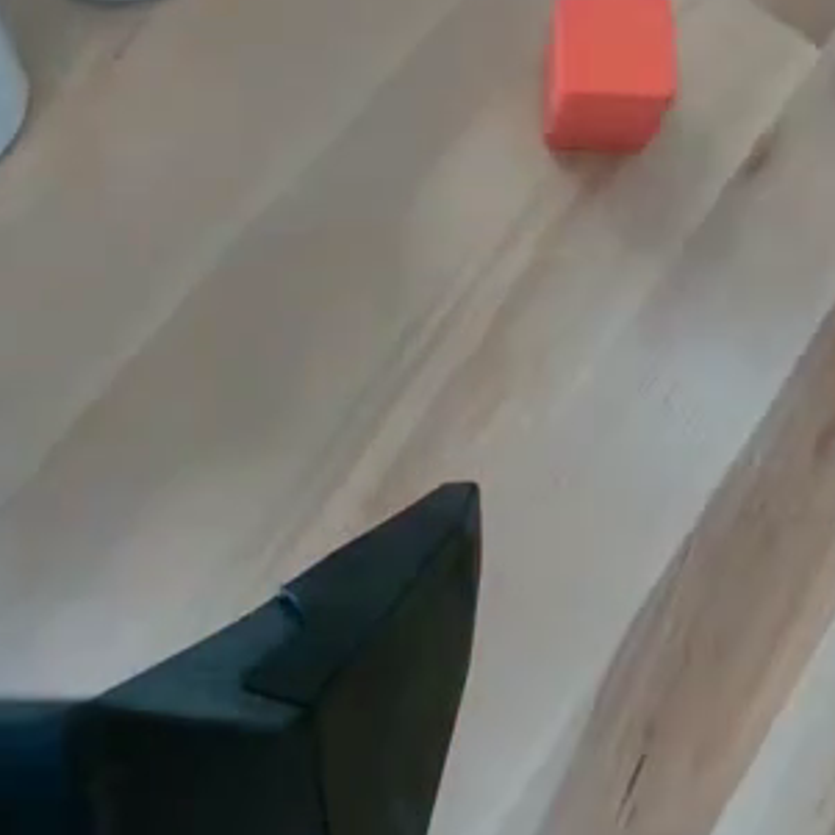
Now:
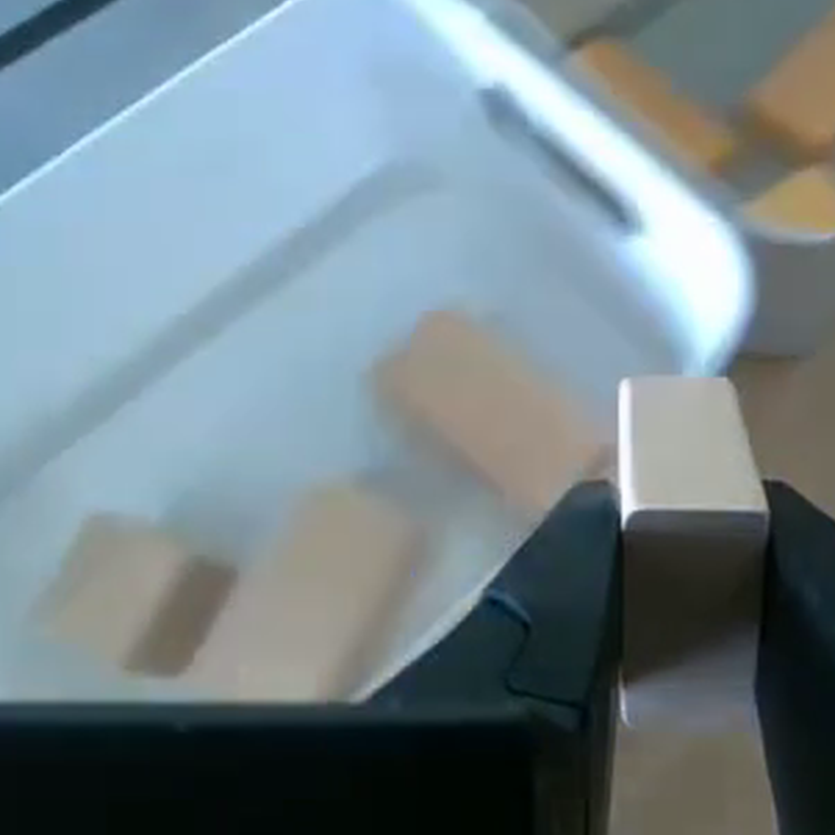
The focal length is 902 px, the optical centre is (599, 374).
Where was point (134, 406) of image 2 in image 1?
out of view
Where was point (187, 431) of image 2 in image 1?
out of view
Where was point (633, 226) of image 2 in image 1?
out of view
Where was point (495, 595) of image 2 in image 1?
on the gripper
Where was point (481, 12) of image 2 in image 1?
out of view
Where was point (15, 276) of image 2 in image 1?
out of view
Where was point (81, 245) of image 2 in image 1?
out of view
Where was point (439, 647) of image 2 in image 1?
on the gripper
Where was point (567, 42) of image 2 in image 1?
out of view
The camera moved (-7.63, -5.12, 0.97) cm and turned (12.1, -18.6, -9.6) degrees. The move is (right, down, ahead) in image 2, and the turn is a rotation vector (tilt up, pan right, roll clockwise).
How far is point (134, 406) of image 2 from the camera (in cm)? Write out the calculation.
Match in image 1: out of view, so can't triangulate
Depth by eye ~ 26.6 cm
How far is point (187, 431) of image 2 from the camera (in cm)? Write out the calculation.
Match in image 1: out of view, so can't triangulate
Depth by eye ~ 26.3 cm
